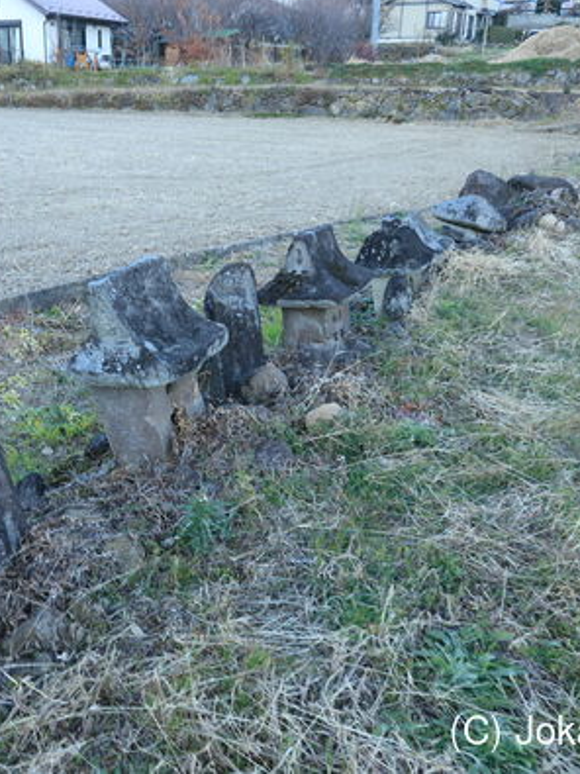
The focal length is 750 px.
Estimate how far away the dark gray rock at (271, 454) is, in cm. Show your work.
Edge pixels: (254, 454), (293, 454)
True span ≈ 13.9 cm
Span in the image = 293 - 254 = 39 px
Distance = focal length × true span / span in the image = 750 × 13.9 / 39 = 267.3 cm
